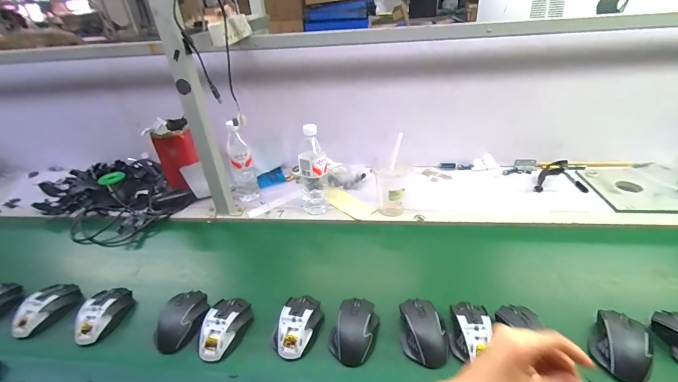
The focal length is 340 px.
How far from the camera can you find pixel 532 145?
38.92 inches

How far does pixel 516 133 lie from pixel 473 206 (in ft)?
0.935

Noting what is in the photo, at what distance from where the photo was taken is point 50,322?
0.642 m

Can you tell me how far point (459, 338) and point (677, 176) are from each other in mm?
870

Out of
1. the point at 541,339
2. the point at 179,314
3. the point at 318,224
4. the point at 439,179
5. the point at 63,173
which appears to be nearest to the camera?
the point at 541,339

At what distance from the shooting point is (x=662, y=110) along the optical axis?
89.5 cm

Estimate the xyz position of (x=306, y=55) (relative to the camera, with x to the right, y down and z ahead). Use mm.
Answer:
(-89, -373, 927)

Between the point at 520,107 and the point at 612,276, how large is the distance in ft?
1.649

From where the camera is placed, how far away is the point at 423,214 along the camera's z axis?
0.848m

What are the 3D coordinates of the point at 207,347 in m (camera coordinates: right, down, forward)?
(-0.219, 0.261, 0.559)

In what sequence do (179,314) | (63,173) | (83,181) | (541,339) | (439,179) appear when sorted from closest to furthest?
(541,339)
(179,314)
(439,179)
(83,181)
(63,173)

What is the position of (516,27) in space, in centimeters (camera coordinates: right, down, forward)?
(43.8, -40.4, 82.9)

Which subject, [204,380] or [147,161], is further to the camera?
[147,161]

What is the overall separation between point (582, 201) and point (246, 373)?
86.2cm

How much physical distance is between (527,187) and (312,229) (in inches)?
23.32

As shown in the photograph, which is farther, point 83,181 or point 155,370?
point 83,181

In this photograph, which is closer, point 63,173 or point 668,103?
point 668,103

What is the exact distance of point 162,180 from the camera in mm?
1060

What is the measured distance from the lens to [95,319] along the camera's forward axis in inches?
24.47

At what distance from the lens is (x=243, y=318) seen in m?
0.602

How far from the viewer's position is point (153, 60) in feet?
3.973

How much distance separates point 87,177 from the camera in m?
1.095

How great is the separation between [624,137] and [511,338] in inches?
36.90
